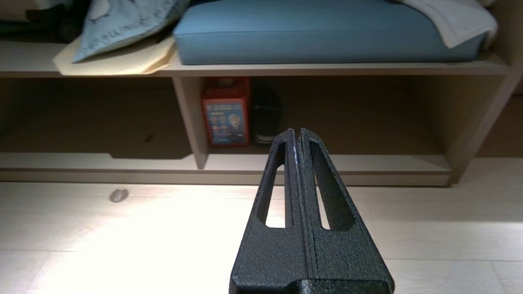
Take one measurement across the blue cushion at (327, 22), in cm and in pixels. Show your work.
Physical size ~ 57.6 cm
Edge pixels: (178, 24), (431, 21)
Size in pixels = sqrt((431 - 178)**2 + (24 - 21)**2) = 253 px
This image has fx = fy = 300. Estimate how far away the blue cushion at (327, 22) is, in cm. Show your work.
Distance from the camera = focal length * physical size / size in pixels = 300 * 57.6 / 253 = 68.3 cm
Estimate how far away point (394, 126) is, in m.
1.07
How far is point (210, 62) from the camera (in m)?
0.73
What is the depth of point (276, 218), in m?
0.89
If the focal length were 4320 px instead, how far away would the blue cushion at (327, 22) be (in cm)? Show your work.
Distance from the camera = focal length * physical size / size in pixels = 4320 * 57.6 / 253 = 983.5 cm
